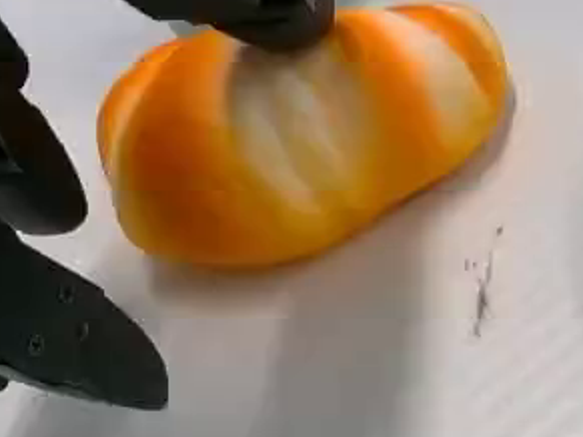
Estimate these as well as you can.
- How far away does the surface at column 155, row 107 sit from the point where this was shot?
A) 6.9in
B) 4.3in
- A
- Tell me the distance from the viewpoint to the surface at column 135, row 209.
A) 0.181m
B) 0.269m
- A
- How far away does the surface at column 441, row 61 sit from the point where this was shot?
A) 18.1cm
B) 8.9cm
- A
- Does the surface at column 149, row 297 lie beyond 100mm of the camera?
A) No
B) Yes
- B
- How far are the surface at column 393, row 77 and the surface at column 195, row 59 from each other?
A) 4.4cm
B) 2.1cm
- A
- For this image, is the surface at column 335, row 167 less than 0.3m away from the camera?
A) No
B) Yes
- B
